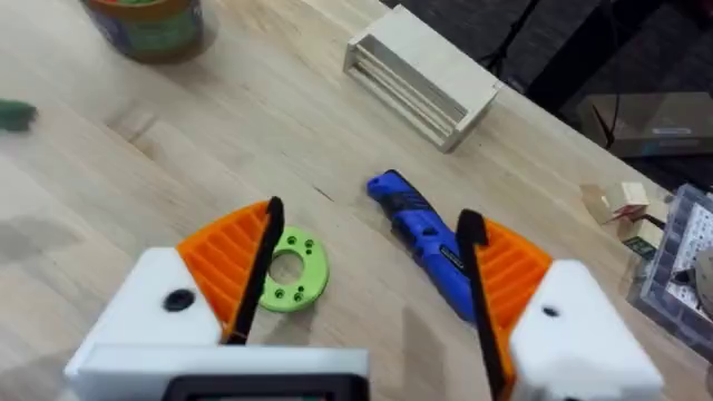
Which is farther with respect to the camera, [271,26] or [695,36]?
[695,36]

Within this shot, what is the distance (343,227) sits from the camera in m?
0.473

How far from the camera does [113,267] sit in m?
0.412

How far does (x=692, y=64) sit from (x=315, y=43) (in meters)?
2.348

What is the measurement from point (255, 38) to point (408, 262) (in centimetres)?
36.6

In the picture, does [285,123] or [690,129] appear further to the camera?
[690,129]

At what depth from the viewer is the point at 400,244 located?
1.564ft

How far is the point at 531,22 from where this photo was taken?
6.638 feet

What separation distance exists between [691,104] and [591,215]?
5.640 feet

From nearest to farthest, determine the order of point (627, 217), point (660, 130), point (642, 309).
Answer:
1. point (642, 309)
2. point (627, 217)
3. point (660, 130)

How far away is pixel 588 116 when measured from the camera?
5.588ft

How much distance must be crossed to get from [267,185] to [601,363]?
40.4 cm

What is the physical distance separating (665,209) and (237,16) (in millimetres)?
632

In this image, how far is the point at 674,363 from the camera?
18.77 inches

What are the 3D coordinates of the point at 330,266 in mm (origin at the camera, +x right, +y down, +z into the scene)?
(-34, 80, 452)

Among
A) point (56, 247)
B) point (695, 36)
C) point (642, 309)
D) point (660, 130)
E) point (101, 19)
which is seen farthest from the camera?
point (695, 36)

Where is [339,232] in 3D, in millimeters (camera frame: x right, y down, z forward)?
(-25, 43, 469)

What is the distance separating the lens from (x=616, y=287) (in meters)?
0.503

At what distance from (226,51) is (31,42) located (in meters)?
0.228

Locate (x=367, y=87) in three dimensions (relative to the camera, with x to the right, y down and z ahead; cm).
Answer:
(0.8, -14.6, 55.3)

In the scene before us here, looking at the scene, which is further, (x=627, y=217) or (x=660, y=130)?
(x=660, y=130)

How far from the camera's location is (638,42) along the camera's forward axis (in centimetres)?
207.1

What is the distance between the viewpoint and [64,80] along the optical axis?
0.484m
